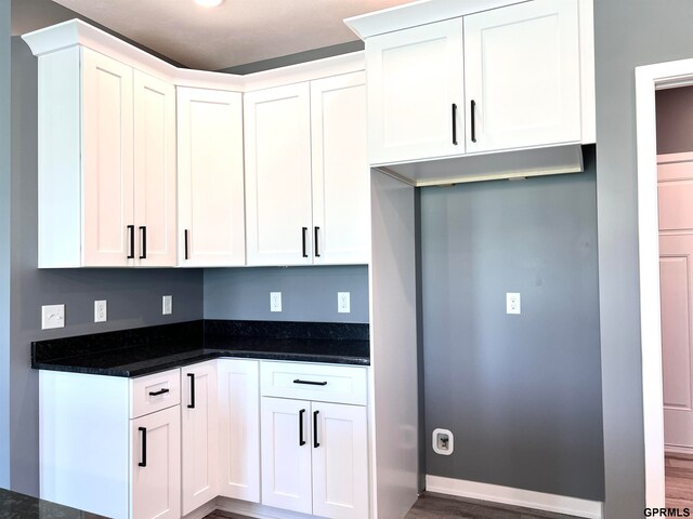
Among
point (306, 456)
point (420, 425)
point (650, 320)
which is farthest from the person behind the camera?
point (420, 425)

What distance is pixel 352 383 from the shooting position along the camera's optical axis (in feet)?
7.69

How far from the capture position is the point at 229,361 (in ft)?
8.57

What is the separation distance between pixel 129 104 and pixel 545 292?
2339 millimetres

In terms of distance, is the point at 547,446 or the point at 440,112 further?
the point at 547,446

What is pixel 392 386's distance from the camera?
249 cm

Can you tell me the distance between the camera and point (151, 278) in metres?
2.97

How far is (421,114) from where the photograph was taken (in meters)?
2.15

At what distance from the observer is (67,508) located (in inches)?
34.9

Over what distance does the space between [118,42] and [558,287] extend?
8.23ft

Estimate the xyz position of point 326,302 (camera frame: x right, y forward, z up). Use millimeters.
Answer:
(-122, 3033, -261)

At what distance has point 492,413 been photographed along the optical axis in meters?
2.77

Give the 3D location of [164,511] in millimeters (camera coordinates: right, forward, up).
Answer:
(-840, 2289, -1164)

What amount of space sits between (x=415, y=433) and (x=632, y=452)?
1.20 metres

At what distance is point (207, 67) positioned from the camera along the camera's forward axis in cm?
335

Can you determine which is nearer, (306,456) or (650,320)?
(650,320)

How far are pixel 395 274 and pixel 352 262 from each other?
9.2 inches

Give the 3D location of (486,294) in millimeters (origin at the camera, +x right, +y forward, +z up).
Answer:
(785, 2785, -197)

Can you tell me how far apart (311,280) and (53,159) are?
4.93 feet

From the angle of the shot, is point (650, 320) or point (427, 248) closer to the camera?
point (650, 320)

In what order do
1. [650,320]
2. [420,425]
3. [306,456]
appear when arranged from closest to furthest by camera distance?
[650,320] < [306,456] < [420,425]

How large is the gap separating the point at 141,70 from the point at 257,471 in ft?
6.99

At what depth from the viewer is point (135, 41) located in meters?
2.93
